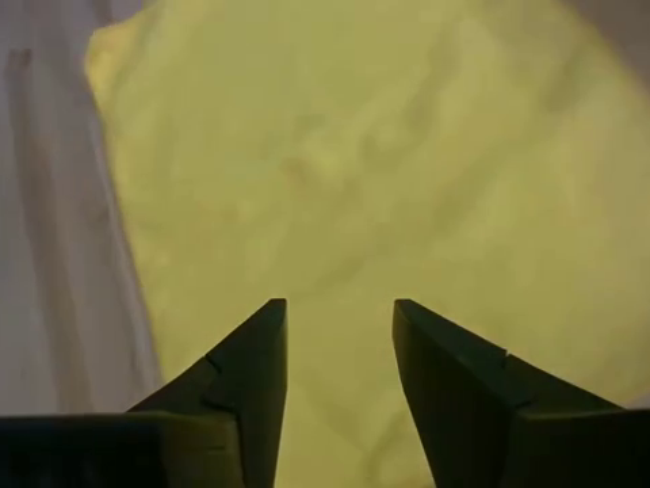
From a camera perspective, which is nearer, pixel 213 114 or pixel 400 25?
pixel 400 25

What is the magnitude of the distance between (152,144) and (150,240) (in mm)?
73

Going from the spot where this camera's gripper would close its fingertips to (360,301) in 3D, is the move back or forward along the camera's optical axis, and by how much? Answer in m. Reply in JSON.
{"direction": "forward", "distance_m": 0.125}

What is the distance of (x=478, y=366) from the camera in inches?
2.90

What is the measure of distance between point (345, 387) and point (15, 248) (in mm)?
281

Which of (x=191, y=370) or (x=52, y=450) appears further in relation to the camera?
(x=191, y=370)

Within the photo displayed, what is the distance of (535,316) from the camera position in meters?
0.207

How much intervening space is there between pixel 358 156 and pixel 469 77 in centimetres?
7.4

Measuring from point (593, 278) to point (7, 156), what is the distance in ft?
1.428

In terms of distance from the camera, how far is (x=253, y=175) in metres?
0.277

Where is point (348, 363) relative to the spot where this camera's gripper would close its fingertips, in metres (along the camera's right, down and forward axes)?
(0.006, 0.044, 0.119)

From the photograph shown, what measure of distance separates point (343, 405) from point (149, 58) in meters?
0.291

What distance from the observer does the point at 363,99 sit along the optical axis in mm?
265

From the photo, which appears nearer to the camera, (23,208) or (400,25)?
(400,25)

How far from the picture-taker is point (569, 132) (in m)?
0.222

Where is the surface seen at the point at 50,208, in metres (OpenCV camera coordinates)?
(-0.211, -0.028, 0.330)

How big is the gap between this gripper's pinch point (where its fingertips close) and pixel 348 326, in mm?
126

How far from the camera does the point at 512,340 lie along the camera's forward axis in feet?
0.680

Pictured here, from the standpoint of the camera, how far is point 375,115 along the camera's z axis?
0.850 feet

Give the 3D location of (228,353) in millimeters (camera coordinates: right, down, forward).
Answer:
(-17, 19, 75)

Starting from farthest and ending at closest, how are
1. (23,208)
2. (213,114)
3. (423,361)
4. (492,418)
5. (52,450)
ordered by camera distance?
1. (23,208)
2. (213,114)
3. (423,361)
4. (492,418)
5. (52,450)

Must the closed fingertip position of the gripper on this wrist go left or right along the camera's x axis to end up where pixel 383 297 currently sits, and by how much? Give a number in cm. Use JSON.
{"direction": "right", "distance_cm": 2.4}

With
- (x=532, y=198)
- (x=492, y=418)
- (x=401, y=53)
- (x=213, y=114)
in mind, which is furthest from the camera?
(x=213, y=114)

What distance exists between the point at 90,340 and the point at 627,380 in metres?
0.300

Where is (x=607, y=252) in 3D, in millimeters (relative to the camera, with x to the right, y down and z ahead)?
(129, 4, 204)

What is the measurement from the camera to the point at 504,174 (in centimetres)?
22.7

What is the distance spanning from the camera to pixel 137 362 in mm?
270
